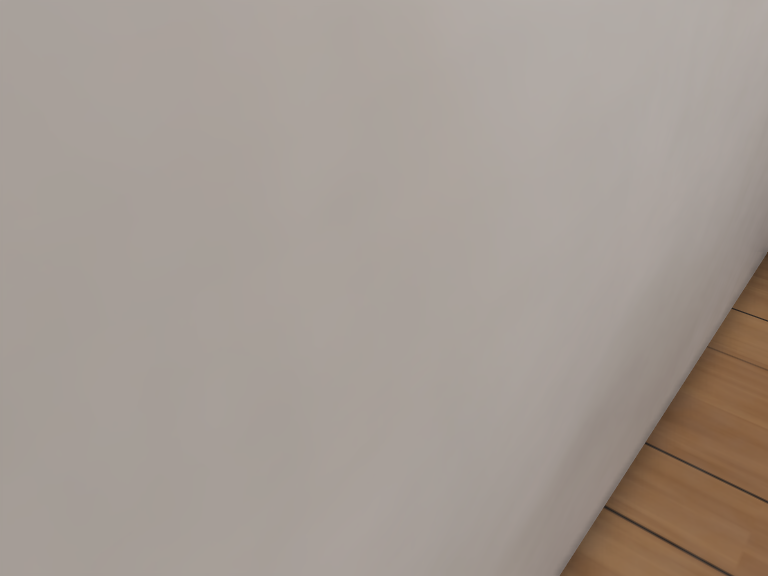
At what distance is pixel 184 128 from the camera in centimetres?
14.9

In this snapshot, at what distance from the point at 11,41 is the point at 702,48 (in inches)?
17.52

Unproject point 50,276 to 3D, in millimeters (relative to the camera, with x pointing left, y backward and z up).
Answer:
(67, -136, 2)

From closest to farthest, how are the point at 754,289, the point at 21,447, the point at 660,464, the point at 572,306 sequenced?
the point at 21,447 < the point at 572,306 < the point at 660,464 < the point at 754,289

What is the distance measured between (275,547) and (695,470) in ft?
2.562

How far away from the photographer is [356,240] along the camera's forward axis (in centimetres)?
21.5

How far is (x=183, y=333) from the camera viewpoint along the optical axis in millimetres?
170

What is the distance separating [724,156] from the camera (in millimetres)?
636

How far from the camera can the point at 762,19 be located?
0.555m

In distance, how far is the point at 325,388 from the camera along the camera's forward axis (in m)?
0.232

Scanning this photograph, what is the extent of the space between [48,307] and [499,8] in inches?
6.86

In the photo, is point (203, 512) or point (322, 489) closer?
point (203, 512)

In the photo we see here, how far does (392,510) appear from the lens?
316 mm

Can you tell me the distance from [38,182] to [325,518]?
0.598ft

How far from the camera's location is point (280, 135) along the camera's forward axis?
0.172 metres

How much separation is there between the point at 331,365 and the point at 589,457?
0.485 metres

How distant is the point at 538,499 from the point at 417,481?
0.250 metres

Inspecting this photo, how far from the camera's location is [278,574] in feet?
0.830

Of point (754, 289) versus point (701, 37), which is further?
point (754, 289)

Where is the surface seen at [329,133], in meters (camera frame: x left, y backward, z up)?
(0.015, -0.187, 0.042)

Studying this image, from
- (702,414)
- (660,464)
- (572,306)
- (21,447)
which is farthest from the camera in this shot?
(702,414)

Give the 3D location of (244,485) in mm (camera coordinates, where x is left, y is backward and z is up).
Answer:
(44, -215, -62)
